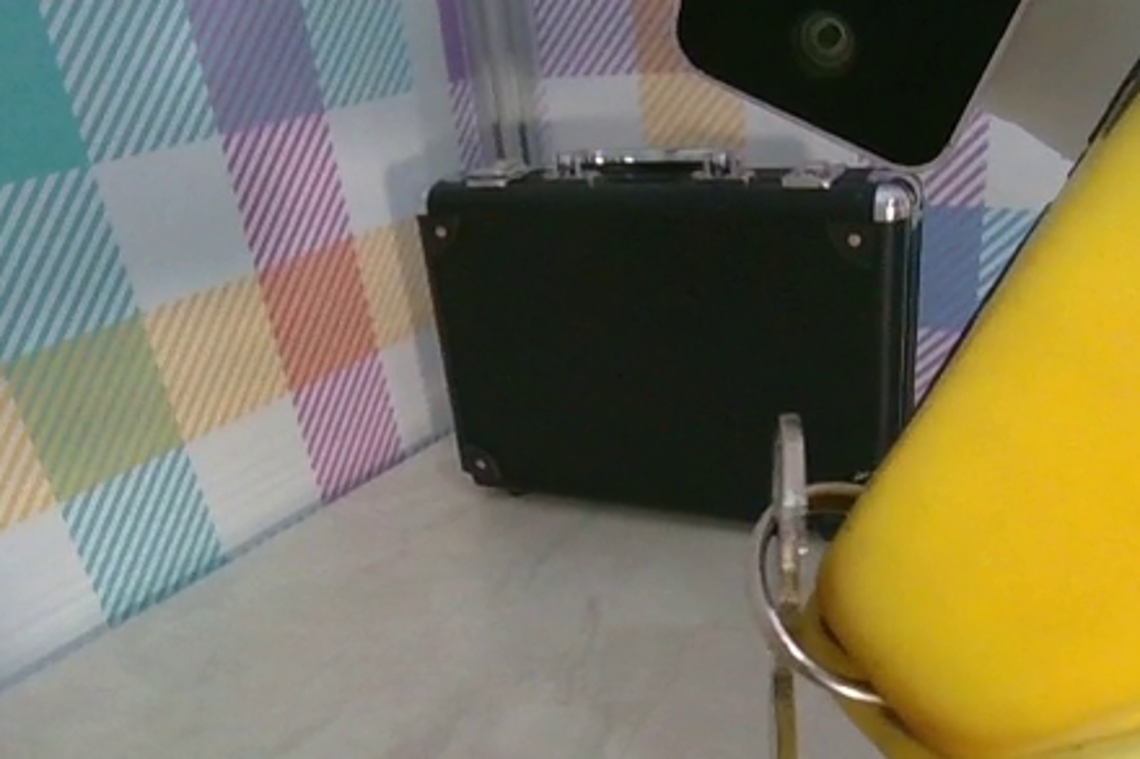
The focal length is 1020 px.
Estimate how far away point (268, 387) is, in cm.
69.9
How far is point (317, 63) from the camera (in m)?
0.687
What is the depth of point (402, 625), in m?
0.587
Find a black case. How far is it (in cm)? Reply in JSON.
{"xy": [638, 306], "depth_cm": 58.7}
